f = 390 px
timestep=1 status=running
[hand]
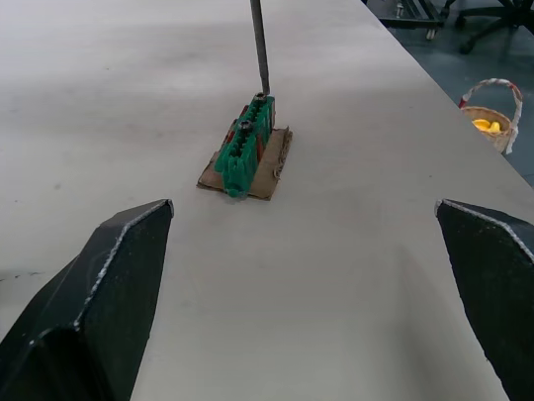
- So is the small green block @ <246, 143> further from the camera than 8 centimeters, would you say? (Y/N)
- Y
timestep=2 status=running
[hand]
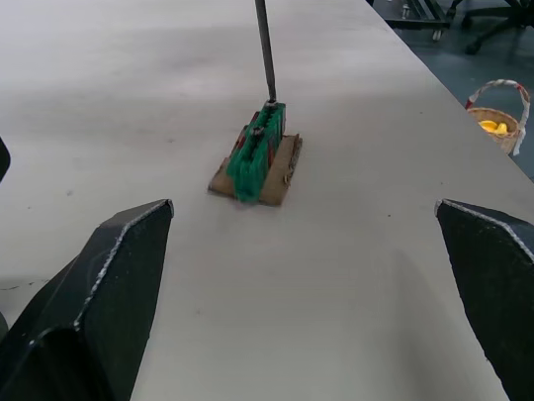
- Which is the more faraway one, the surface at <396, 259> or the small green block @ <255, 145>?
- the small green block @ <255, 145>
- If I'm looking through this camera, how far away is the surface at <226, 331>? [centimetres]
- 10.5 centimeters
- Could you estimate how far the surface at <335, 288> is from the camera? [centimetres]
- 11.3 centimeters
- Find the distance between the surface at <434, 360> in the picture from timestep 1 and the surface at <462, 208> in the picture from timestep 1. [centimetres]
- 3.9 centimeters
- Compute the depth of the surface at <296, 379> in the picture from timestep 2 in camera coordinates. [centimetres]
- 9.5 centimeters
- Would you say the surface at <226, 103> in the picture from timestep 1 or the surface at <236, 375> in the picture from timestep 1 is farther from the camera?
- the surface at <226, 103> in the picture from timestep 1
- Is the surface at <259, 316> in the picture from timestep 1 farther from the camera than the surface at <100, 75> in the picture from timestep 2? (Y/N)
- N
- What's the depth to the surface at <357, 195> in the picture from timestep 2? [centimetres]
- 14.1 centimeters
